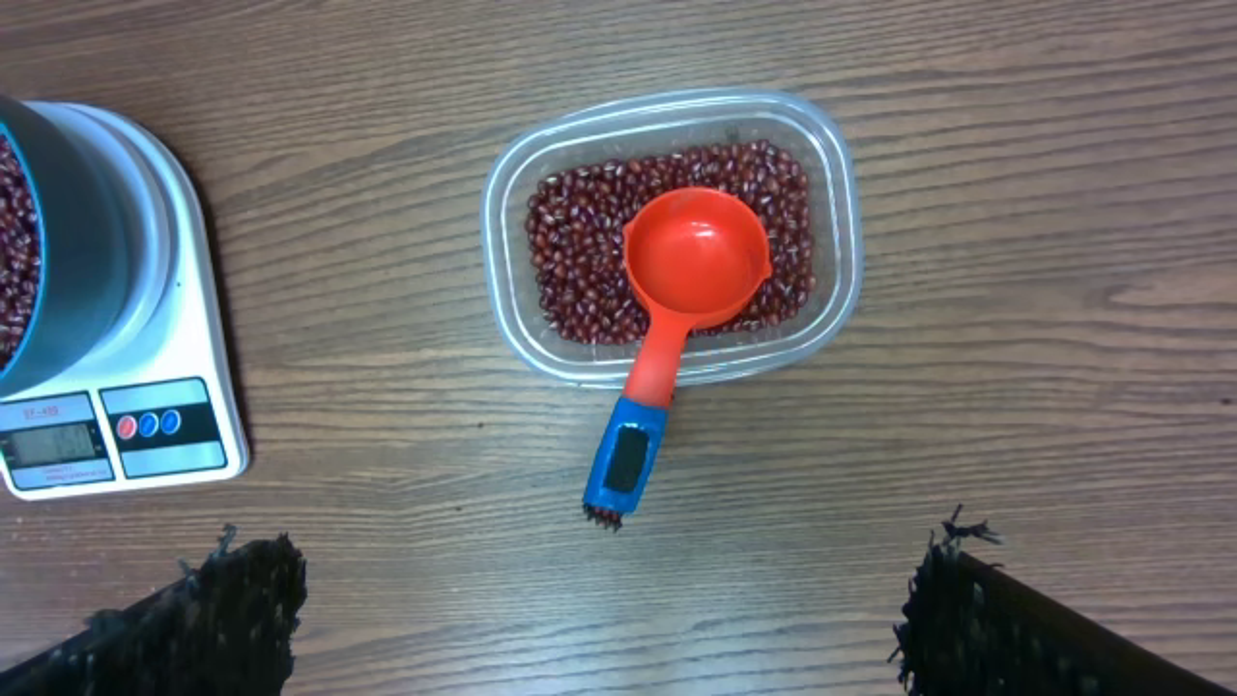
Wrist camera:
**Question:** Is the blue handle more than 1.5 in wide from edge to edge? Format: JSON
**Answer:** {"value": false}

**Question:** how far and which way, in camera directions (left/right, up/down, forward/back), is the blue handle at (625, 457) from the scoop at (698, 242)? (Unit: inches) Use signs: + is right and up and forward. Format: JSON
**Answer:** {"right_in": -1.3, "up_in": -3.6, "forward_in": -1.2}

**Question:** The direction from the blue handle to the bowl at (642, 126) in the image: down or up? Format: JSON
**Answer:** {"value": "up"}

